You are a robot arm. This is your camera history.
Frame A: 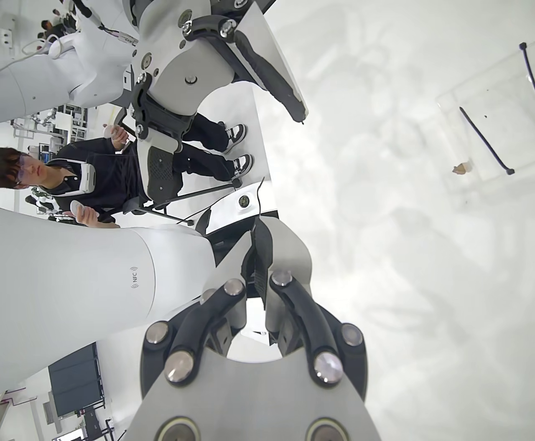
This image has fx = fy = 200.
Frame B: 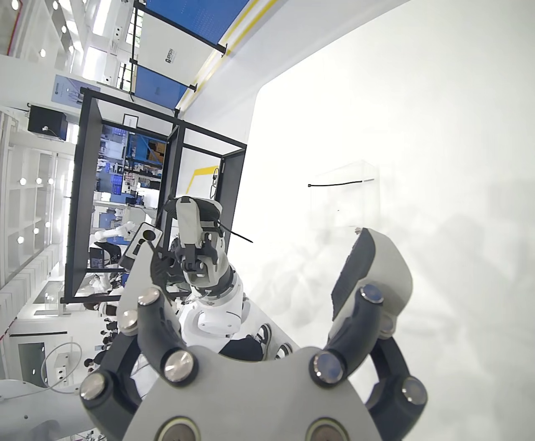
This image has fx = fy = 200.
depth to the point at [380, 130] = 0.299 m
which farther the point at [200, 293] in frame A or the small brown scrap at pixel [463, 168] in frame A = The point at [200, 293] in frame A
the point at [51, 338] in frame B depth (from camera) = 3.232 m
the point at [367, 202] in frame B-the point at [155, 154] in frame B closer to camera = The point at [367, 202] in frame B
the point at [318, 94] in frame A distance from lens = 0.301 m
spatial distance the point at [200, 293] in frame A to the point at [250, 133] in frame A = 0.984 m
